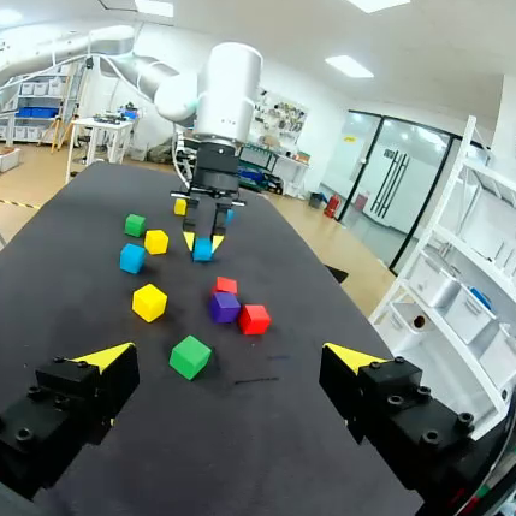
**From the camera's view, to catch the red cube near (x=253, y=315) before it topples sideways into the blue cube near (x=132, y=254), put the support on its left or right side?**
Left

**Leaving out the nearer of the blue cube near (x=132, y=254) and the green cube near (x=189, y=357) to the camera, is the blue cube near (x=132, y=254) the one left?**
Yes

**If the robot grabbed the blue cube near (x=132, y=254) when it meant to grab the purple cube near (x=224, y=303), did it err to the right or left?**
Left

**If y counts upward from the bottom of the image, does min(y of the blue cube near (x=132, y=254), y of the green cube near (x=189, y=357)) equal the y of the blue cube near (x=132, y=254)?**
No

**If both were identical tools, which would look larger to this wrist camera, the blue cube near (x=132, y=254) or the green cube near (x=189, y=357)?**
The green cube

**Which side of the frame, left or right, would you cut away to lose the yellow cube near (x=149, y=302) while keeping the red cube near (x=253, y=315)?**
Left

